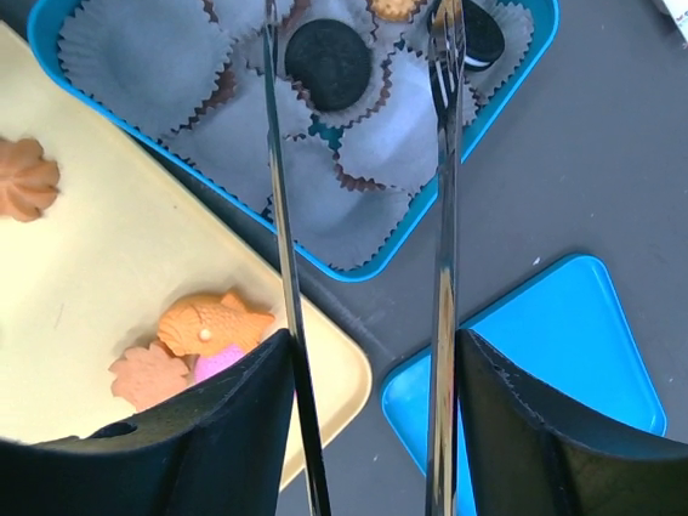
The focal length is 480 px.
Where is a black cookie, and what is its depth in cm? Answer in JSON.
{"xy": [328, 57], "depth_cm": 25.4}
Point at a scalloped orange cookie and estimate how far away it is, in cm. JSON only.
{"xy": [28, 176], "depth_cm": 23.8}
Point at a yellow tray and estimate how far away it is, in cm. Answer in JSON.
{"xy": [125, 243], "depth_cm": 26.4}
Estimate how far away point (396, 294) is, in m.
0.312
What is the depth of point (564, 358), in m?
0.355
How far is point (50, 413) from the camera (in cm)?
27.4
